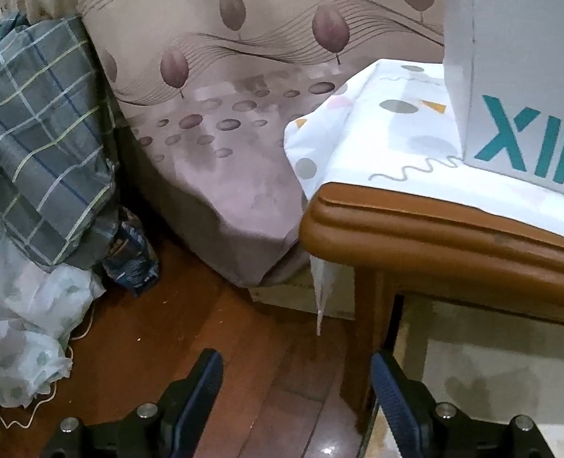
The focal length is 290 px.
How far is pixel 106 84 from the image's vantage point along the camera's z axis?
0.670 metres

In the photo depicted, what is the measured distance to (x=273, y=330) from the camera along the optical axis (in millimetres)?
639

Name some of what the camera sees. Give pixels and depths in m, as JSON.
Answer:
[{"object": "wooden floor", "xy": [207, 327], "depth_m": 0.678}, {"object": "open drawer", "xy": [522, 377], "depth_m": 0.204}, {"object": "patterned white cloth", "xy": [371, 140], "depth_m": 0.165}, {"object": "leaf-patterned bed", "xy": [231, 140], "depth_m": 0.525}]

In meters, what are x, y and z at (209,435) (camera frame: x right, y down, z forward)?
(-0.161, 0.423, 0.471)

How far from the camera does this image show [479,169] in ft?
0.421

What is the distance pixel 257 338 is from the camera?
0.631 meters

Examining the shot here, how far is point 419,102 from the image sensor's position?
0.698 feet

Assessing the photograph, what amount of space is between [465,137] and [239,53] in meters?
0.430

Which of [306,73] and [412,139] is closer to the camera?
[412,139]

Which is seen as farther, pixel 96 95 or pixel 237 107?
pixel 96 95

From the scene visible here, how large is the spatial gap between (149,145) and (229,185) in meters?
0.213

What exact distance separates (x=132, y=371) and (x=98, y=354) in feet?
0.544

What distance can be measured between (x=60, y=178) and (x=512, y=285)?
2.588 ft

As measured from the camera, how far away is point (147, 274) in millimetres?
808

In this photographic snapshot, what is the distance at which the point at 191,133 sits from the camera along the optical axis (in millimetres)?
532

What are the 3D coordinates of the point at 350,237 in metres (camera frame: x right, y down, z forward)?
(0.031, 0.003, 0.128)

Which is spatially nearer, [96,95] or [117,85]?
[117,85]

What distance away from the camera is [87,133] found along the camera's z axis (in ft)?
2.075
